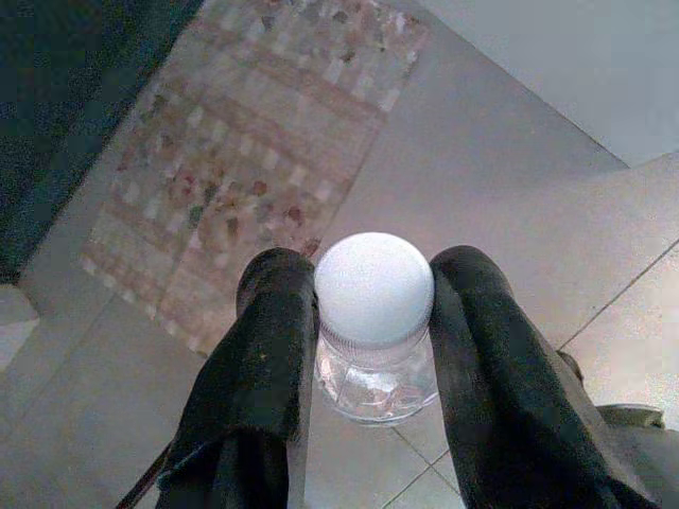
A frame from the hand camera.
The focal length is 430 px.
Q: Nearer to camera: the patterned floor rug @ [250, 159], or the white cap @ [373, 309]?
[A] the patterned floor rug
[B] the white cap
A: [B] the white cap
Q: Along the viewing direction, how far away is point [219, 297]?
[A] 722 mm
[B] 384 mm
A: [A] 722 mm
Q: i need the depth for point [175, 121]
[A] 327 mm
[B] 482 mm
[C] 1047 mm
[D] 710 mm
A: [D] 710 mm
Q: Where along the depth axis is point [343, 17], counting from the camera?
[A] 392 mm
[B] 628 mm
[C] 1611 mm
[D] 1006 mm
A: [B] 628 mm
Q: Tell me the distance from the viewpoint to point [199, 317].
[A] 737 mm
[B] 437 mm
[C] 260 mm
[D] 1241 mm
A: [A] 737 mm
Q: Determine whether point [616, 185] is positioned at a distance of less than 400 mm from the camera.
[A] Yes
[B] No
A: [B] No
